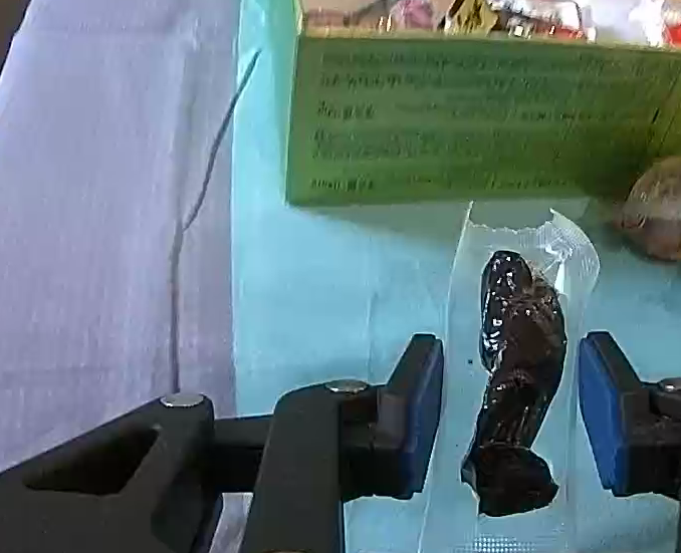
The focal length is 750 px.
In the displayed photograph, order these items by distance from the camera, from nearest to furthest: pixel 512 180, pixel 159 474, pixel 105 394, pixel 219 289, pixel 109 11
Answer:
pixel 159 474 < pixel 105 394 < pixel 219 289 < pixel 512 180 < pixel 109 11

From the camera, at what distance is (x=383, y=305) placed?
23.5cm

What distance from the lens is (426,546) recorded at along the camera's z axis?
0.18 m

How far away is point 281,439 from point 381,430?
0.057ft

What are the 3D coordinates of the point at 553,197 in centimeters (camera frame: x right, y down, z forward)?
(8.0, -2.9, 27.4)

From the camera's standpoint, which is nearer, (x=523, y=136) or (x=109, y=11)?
(x=523, y=136)

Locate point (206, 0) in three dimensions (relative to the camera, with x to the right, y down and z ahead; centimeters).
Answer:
(-6.9, -13.0, 34.4)

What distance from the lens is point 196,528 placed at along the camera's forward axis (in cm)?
8.8

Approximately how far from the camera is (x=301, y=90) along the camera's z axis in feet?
0.74

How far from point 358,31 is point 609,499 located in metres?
0.15

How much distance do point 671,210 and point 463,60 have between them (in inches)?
3.37

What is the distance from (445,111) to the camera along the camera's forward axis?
23.7 cm

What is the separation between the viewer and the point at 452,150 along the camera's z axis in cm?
25.0

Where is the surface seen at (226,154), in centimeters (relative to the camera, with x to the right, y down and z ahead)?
(-4.3, -4.4, 27.4)

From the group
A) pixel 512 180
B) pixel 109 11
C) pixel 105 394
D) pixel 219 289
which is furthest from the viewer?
pixel 109 11

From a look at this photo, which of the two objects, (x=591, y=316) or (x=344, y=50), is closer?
(x=344, y=50)

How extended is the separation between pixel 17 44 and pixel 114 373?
7.18 inches

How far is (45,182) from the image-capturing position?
0.841 feet

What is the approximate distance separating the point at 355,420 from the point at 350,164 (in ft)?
0.51

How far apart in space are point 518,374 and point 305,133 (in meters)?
0.13

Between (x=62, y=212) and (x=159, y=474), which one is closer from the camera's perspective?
(x=159, y=474)

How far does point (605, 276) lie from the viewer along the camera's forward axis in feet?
0.82

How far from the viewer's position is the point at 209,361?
8.51 inches
